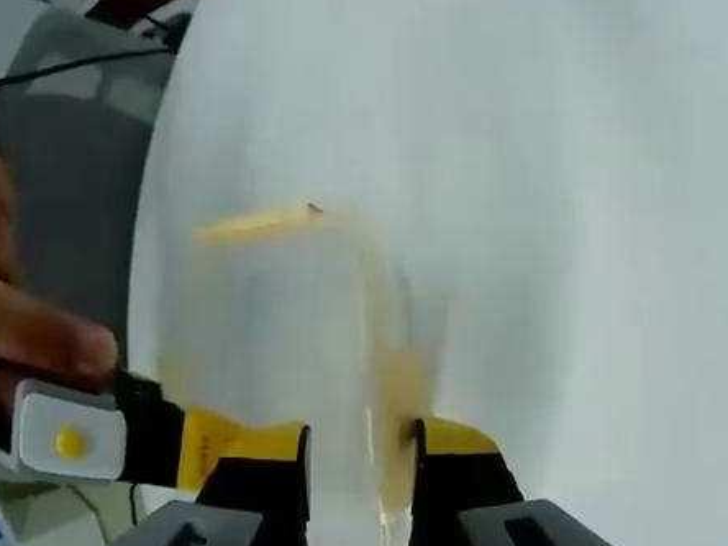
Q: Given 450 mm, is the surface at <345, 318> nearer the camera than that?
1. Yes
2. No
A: 1
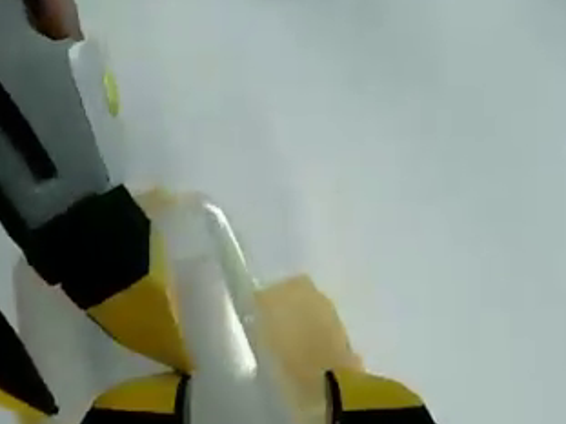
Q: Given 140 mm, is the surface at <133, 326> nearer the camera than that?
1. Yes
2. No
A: 1
